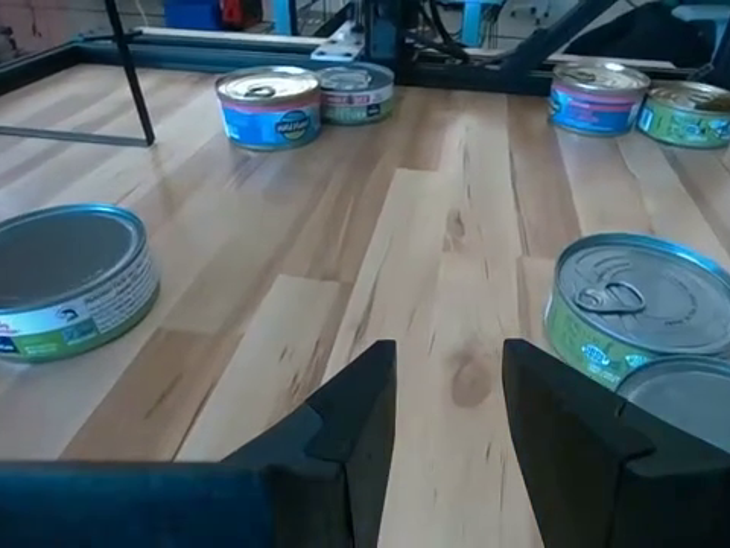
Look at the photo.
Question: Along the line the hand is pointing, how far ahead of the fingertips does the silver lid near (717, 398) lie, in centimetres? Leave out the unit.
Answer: 5.5

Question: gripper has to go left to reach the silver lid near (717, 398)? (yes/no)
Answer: No.

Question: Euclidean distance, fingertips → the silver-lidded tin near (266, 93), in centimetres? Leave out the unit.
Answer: 34.6

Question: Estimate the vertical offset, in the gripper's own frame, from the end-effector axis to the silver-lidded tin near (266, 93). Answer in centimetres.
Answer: 6.0 up

